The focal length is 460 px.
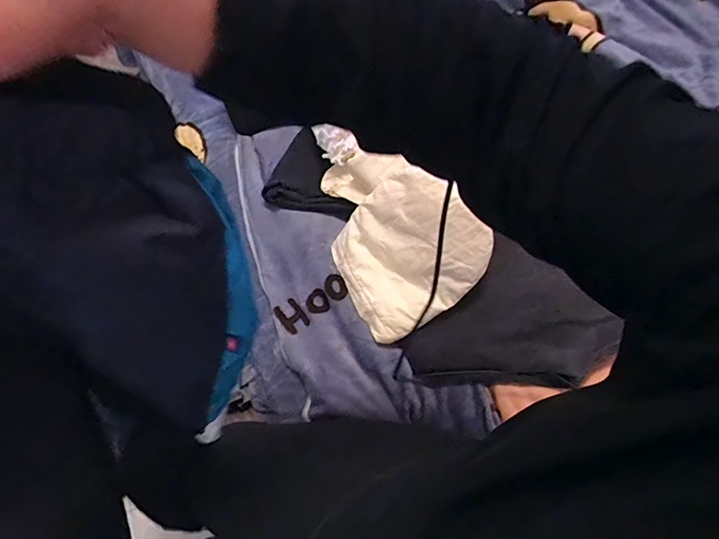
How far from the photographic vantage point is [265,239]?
30.73 inches

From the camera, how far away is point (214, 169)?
910 millimetres

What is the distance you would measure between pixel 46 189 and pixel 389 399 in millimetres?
514

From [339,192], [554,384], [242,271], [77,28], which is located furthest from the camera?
[339,192]

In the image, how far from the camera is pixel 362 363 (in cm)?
66.9

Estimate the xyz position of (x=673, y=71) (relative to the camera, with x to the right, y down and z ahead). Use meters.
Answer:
(0.621, -0.391, 0.912)

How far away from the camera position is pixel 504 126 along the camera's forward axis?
26.4cm

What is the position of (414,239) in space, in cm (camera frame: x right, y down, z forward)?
(7.5, -4.1, 63.5)

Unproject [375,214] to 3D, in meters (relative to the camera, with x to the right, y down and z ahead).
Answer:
(0.023, -0.080, 0.671)

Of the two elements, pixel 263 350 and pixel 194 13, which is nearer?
pixel 194 13

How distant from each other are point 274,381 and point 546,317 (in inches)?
16.44

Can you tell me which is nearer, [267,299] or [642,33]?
[267,299]

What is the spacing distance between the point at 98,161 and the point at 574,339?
599 mm

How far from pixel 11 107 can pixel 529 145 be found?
0.265 meters

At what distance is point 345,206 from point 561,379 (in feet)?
1.347

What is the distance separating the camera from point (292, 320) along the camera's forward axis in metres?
0.728

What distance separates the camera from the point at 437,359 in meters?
0.651

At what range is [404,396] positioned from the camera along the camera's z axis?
2.126 feet

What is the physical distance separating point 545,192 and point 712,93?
89.8 cm

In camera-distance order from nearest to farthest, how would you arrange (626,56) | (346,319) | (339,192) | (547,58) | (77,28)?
(77,28) → (547,58) → (346,319) → (339,192) → (626,56)

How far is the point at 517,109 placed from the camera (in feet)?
0.851

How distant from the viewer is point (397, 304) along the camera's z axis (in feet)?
2.166
